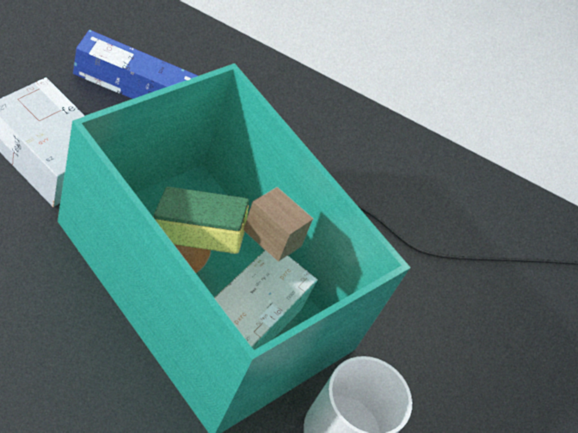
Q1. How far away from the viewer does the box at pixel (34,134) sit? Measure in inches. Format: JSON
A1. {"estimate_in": 41.6}

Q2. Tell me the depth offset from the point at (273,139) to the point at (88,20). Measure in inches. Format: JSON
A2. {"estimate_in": 9.2}

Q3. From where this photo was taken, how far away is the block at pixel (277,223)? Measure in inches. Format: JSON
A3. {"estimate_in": 37.0}

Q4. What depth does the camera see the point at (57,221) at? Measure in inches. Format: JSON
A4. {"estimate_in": 42.0}

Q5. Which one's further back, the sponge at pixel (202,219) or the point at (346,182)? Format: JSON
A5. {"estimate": "point at (346,182)"}

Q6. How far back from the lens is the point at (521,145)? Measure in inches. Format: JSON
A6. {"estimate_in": 90.1}

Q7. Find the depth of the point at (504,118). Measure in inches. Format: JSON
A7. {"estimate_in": 91.7}

